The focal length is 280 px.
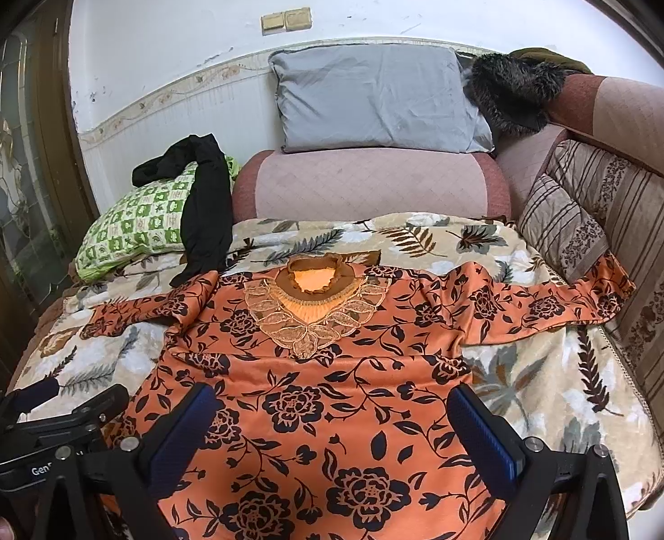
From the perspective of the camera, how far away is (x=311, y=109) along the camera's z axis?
0.728 meters

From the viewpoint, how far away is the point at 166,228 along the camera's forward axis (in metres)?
0.603

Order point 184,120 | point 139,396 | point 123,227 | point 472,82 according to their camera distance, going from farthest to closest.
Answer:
point 184,120, point 472,82, point 123,227, point 139,396

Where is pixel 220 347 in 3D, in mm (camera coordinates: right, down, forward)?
(-173, 117, 393)

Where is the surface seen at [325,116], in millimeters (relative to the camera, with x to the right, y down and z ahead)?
(-16, -453, 730)

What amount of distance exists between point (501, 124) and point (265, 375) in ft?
3.131

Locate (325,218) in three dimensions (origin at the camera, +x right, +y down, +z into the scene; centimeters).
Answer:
(-1.7, -13.4, 71.5)

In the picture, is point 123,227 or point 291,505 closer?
point 291,505

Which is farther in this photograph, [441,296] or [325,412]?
[441,296]

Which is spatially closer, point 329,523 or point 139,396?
point 329,523

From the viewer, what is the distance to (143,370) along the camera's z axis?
35.2 cm

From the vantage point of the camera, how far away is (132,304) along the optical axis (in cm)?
51.8

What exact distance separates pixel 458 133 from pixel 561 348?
0.669 metres

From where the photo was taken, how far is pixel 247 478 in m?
0.219

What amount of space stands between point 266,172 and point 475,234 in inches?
23.18

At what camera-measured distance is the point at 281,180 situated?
727mm

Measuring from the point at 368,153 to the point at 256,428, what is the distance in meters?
0.712

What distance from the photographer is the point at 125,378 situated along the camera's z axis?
1.068ft

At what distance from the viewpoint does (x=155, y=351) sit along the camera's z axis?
39.1 cm

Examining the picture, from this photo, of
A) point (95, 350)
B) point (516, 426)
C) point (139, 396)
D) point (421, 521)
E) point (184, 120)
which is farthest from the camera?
point (184, 120)

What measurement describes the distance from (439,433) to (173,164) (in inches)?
34.65

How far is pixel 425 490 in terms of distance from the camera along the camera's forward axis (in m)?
0.197

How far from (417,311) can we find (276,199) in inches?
18.98
